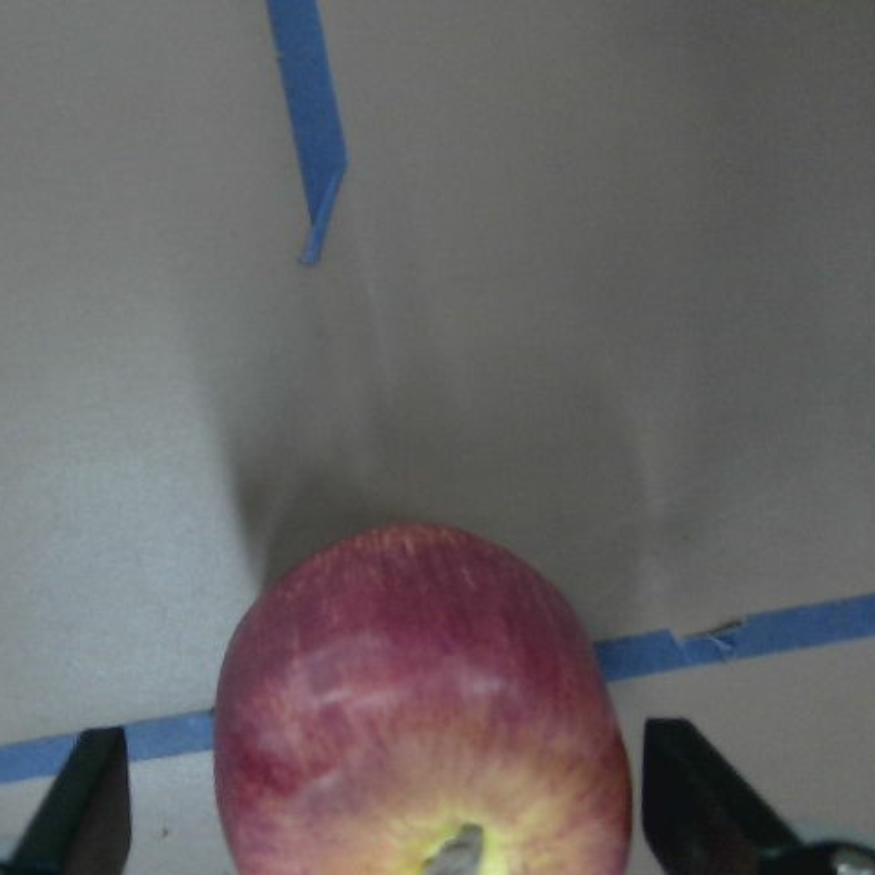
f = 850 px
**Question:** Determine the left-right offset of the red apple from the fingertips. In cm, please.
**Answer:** right: 0.3cm

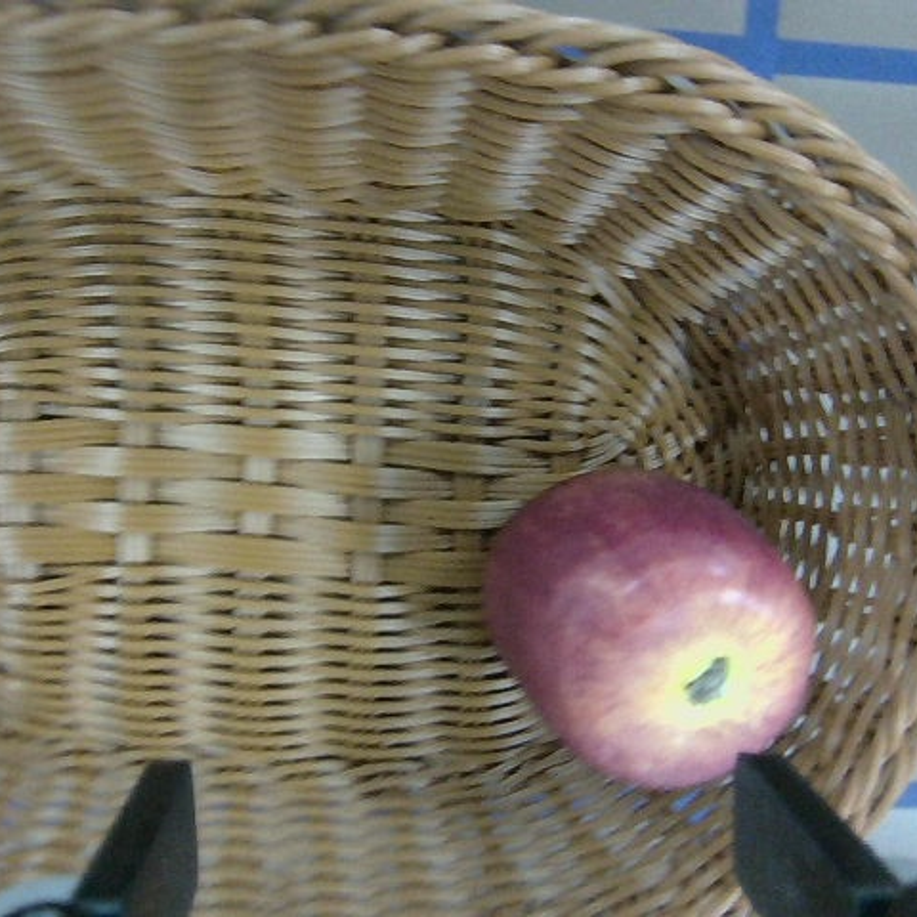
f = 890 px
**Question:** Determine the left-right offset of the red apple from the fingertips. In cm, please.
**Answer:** right: 4.7cm

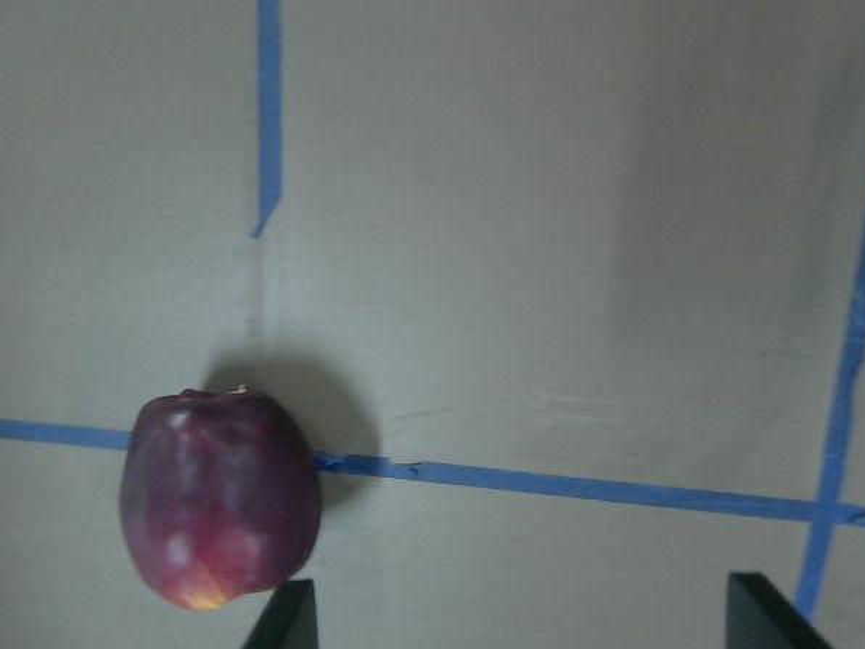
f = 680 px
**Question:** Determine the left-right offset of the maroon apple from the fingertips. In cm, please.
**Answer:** left: 10.3cm

